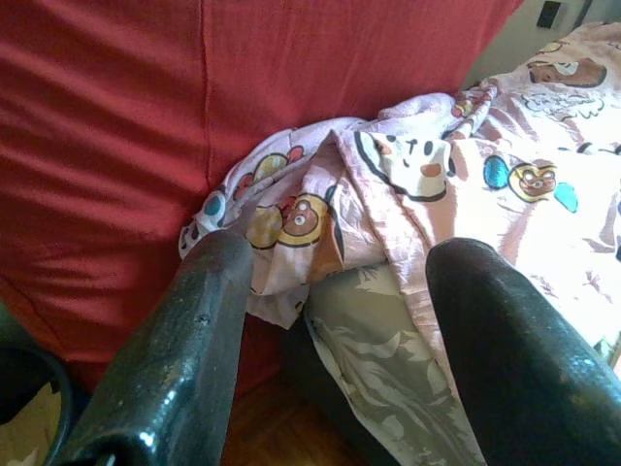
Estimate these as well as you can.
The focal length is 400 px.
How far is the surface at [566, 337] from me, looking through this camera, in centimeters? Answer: 6.0 centimeters.
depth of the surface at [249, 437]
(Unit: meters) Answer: 0.794 meters.
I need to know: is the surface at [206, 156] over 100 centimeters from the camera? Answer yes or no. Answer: No.
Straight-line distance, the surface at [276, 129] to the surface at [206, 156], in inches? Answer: 5.2 inches.
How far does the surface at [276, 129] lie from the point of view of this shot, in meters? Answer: 0.620 meters.
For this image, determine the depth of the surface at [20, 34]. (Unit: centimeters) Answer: 29.9 centimeters.
